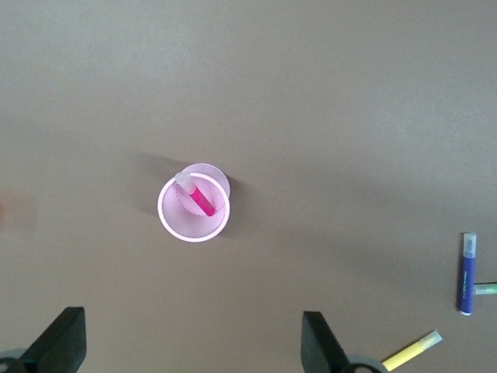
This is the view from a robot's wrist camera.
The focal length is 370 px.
Q: what is distance of the pink cup to the camera
I need it in millimetres. Leave out the unit.
A: 523
Q: What's the distance to the marker from the camera position? I need it in millimetres. Leave out the unit.
A: 491
Q: Verify: TCP axis passes within 20 mm of the marker.
A: No.
